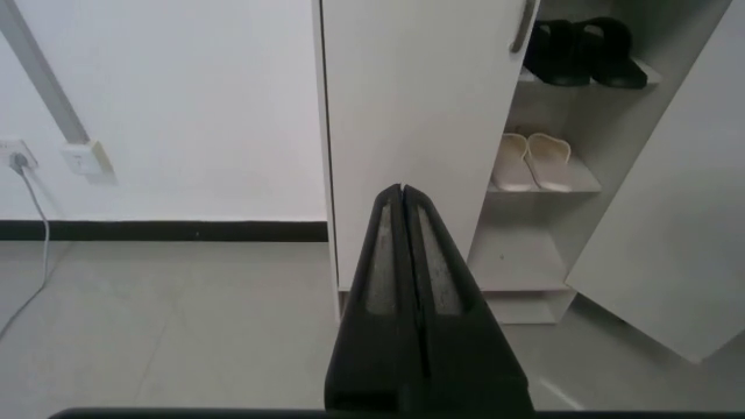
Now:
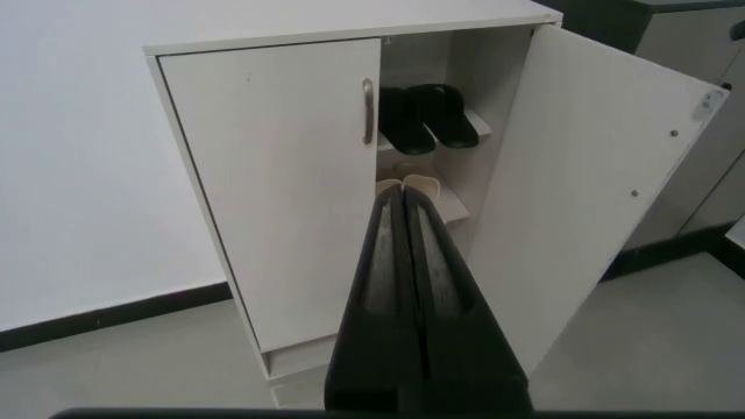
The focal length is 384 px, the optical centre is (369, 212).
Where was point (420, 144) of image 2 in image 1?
[572, 74]
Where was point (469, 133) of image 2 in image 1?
[635, 73]
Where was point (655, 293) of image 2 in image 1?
out of view
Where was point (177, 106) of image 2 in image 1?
out of view
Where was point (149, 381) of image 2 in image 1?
[231, 297]
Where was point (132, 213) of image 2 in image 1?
[249, 128]
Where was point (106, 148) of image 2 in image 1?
[241, 53]
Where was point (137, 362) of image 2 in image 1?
[224, 278]
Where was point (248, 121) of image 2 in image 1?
out of view
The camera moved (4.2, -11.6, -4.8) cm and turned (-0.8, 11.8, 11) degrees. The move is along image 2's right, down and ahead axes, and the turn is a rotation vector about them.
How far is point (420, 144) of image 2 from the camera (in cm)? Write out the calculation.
In image 1: (572, 74)
Lens distortion: small
Without the rotation = (572, 74) rotated by (0.8, -11.8, -11) degrees = (453, 52)
Disparity in y = 52 - 144 = -92 px
Pixels from centre = 52 - 212 = -160 px
Depth = (focal length · move down - pixels from centre · move ahead) / disparity = (384 · (-11.6) - (-160) · (-4.8)) / (-92) = (-4454.4 - 768) / (-92) = -5222.4 / (-92) = 56.8 cm
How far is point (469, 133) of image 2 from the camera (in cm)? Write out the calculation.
In image 1: (635, 73)
Lens distortion: small
Without the rotation = (635, 73) rotated by (0.8, -11.8, -11) degrees = (505, 45)
Disparity in y = 45 - 133 = -88 px
Pixels from centre = 45 - 212 = -167 px
Depth = (focal length · move down - pixels from centre · move ahead) / disparity = (384 · (-11.6) - (-167) · (-4.8)) / (-88) = (-4454.4 - 801.6) / (-88) = -5256 / (-88) = 59.7 cm
